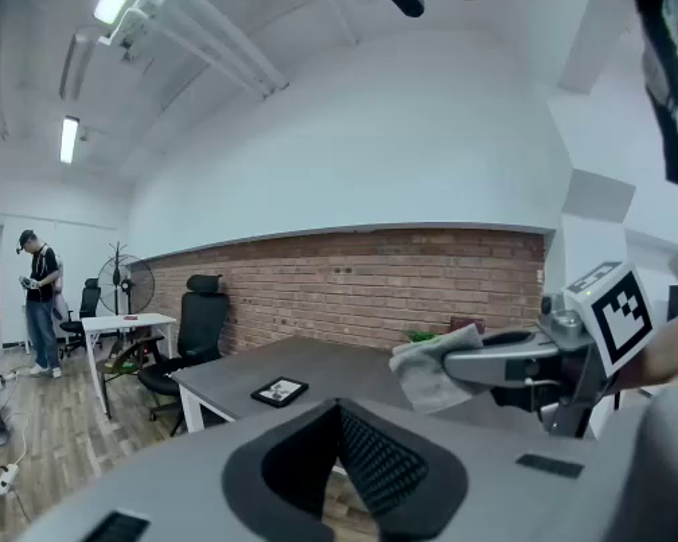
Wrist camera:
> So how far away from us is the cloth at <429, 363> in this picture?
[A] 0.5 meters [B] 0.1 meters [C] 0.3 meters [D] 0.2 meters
[D] 0.2 meters
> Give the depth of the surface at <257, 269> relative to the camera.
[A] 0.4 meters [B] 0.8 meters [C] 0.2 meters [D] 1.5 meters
[D] 1.5 meters
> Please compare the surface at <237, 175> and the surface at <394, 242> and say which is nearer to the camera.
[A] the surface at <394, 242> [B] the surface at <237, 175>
[A] the surface at <394, 242>
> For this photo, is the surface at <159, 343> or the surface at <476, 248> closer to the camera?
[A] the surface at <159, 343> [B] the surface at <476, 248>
[B] the surface at <476, 248>
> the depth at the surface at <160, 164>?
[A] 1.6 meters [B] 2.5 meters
[B] 2.5 meters
